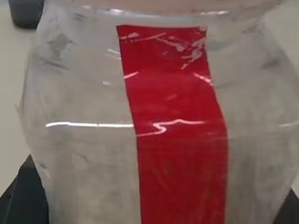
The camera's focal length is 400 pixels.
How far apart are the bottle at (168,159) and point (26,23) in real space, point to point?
Best guess: 42.7 centimeters.
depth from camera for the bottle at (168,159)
Somewhere near 5.9 centimeters.
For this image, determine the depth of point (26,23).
It's roughly 44.7 centimeters from the lens.
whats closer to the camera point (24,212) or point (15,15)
That's point (24,212).
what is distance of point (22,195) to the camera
6.7 centimeters, roughly.
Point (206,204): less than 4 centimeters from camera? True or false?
false
